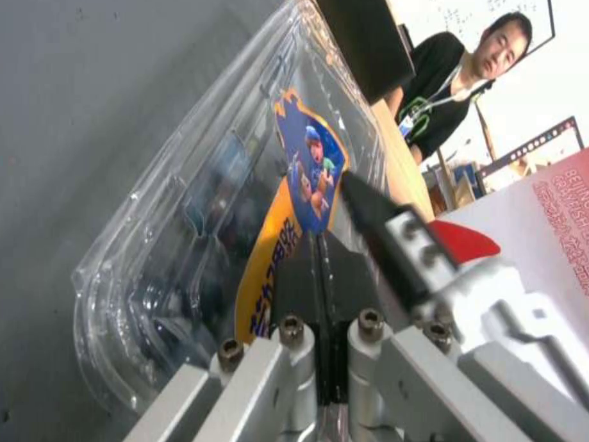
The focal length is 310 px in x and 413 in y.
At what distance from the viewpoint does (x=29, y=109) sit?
0.086m

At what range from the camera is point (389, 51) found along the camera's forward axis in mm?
452

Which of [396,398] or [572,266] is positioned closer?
[396,398]

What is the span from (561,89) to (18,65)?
3.231 m

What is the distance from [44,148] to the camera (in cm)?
8.7

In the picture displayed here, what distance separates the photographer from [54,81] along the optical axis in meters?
0.095

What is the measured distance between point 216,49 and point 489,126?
9.927 feet

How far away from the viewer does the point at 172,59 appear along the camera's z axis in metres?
0.143

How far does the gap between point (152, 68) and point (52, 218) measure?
0.217ft

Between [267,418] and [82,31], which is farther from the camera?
[82,31]

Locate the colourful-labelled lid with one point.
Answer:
[302,184]

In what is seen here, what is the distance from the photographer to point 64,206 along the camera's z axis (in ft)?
0.291

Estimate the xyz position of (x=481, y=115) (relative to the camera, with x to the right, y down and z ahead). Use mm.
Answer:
(1538, -652, 2606)

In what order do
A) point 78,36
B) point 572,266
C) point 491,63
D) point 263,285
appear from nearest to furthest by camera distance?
point 78,36 → point 263,285 → point 572,266 → point 491,63

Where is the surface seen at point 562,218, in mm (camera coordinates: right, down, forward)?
(233, -1, 275)

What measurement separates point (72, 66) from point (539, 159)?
1529mm

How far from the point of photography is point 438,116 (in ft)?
6.018

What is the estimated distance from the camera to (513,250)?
0.952 feet
